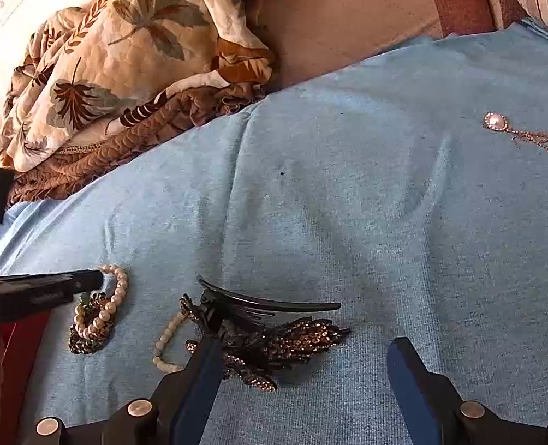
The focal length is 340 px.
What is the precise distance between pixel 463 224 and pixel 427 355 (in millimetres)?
85

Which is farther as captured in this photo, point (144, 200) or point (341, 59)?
point (341, 59)

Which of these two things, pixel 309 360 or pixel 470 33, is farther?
pixel 470 33

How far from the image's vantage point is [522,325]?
12.2 cm

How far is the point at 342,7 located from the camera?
0.391 meters

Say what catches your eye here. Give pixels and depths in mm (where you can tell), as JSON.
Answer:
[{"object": "pearl bracelet", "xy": [114, 298]}, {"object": "cloth", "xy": [420, 233], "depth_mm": 187}, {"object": "floral quilt", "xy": [119, 42], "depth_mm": 383}, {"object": "small pearl strand", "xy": [164, 341]}, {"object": "chain", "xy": [523, 132]}, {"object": "dark beaded hair clip", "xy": [278, 336], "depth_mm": 171}]

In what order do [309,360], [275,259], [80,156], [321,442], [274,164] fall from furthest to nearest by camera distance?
[80,156]
[274,164]
[275,259]
[309,360]
[321,442]

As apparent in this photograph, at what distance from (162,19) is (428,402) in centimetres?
48.8

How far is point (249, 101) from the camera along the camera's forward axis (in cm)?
45.5

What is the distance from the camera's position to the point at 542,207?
15.6 centimetres

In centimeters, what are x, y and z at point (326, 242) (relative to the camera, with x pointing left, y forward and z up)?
(-3.4, 21.4, -1.3)

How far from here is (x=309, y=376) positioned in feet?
0.516

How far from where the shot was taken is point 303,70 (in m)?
0.447

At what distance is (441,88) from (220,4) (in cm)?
27.6

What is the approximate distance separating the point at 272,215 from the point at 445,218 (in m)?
0.127

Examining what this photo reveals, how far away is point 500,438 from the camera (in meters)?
0.051

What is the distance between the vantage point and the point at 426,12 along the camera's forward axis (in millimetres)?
375

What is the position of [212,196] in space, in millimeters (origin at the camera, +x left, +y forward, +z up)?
(58, 310, 25)
